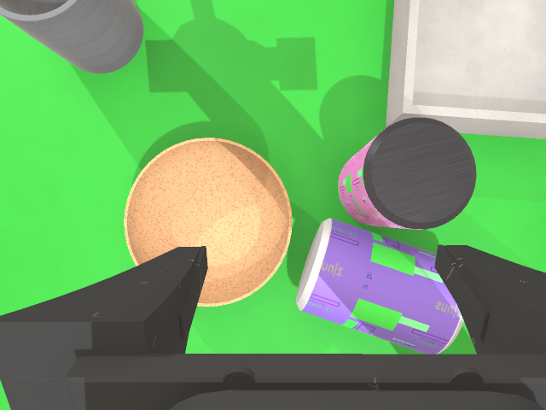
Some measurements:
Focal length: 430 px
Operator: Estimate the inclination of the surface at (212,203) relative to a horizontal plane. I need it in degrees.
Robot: ~0 degrees
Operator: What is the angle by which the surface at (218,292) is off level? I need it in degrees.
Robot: ~63 degrees
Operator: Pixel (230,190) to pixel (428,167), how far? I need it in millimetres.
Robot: ~175mm
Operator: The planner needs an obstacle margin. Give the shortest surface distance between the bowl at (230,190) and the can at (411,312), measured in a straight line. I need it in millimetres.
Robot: ~20mm
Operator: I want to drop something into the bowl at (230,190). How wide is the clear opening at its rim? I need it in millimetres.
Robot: ~124mm
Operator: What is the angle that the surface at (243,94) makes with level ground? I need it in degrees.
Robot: ~0 degrees
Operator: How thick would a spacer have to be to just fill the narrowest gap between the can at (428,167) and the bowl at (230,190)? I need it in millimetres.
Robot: ~43mm
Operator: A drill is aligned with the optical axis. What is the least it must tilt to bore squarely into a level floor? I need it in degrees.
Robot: ~2 degrees
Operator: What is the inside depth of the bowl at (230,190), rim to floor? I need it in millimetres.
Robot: ~41mm
